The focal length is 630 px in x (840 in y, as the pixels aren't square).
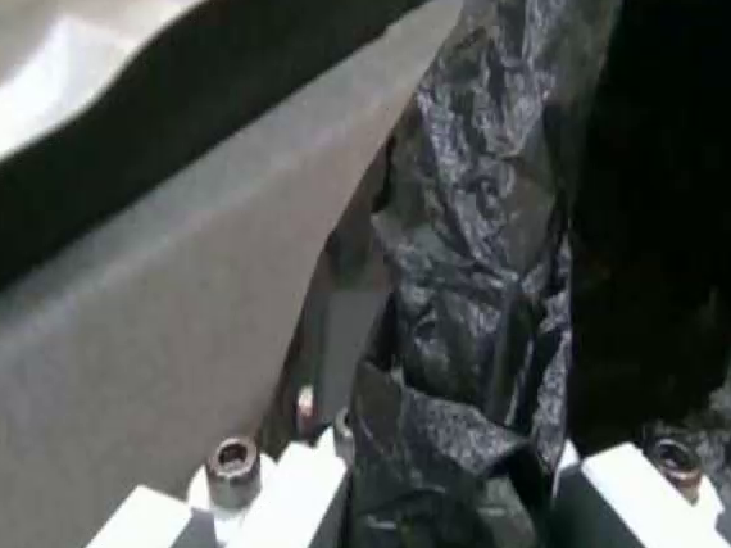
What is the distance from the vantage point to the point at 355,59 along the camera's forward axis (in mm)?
450

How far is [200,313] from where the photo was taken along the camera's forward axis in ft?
1.23

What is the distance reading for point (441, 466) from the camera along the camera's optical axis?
9.4 cm

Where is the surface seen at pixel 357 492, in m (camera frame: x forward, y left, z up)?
(0.097, 0.001, -0.025)

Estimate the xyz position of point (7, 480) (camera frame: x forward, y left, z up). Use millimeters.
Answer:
(314, 181, -78)

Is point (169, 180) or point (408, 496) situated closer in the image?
point (408, 496)

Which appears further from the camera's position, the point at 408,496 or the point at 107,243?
the point at 107,243

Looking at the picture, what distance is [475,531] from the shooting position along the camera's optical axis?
92 mm

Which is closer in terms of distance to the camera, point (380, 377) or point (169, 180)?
point (380, 377)

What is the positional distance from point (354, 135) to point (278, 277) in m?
0.09

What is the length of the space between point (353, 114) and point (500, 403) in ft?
1.14

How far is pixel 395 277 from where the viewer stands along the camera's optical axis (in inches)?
4.09

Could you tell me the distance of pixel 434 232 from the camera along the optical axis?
0.10 metres

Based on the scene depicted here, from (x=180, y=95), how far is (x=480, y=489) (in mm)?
278

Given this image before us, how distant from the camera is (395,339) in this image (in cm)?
10.5

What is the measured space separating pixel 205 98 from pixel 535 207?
277 millimetres

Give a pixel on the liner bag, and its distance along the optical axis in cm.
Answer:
(481, 316), 10.0 cm

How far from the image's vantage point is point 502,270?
0.333ft
